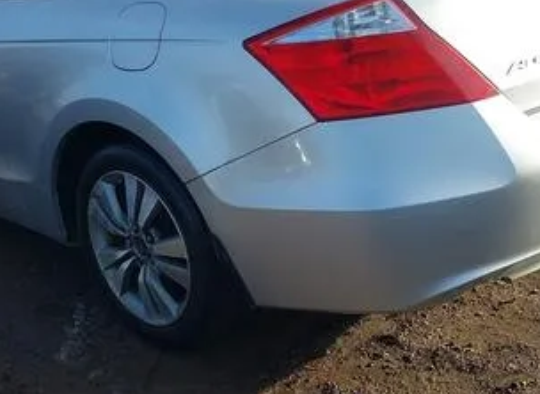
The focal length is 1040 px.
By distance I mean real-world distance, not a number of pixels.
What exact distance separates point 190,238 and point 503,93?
98 centimetres

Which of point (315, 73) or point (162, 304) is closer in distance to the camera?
point (315, 73)

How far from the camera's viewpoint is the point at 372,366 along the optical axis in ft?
10.8

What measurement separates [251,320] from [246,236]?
0.73 metres

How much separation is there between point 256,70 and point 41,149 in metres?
1.07

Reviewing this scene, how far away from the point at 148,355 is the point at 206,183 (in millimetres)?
799

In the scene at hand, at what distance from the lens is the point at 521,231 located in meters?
2.78

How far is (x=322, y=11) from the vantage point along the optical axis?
107 inches

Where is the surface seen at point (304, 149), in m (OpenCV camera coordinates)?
(0.09, -0.12, 2.73)

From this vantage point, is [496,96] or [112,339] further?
[112,339]

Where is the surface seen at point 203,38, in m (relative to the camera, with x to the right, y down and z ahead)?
(-0.19, -0.44, 2.89)

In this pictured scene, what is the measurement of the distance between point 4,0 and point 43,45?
15.0 inches

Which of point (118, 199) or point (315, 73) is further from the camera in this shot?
point (118, 199)

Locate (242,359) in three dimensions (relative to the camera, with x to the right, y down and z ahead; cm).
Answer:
(-9, 52, 338)

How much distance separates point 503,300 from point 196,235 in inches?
46.5

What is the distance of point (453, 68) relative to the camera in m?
2.71

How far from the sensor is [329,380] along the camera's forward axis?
3.23 metres

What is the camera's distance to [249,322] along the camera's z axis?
355 centimetres

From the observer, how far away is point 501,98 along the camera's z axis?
2.76 metres

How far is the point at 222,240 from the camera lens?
296cm

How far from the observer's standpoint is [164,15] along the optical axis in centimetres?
302
